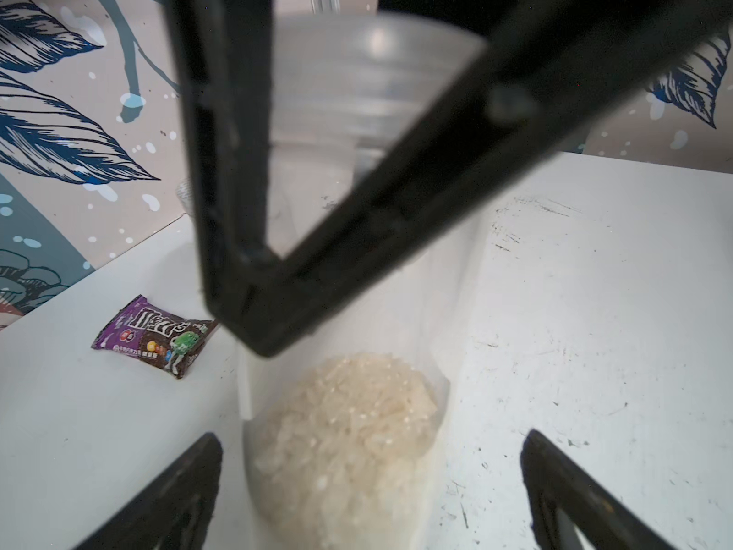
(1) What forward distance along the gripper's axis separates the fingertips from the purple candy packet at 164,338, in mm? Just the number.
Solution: 164
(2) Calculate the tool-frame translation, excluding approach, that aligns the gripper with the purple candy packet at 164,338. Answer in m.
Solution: left 0.187, down 0.094
